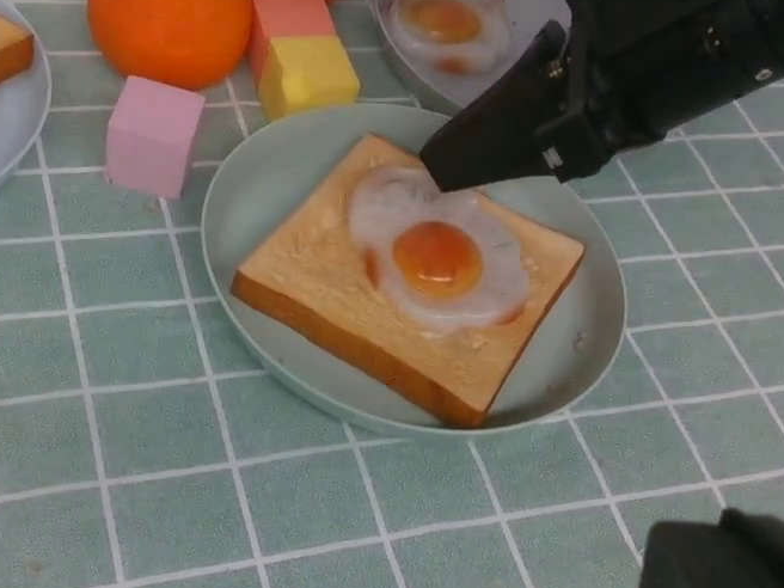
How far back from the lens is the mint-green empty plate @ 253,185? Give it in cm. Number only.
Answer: 50
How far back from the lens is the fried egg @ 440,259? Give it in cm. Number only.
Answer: 45
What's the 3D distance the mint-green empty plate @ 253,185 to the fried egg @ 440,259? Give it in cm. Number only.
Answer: 10
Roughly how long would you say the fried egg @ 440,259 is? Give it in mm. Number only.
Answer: 89
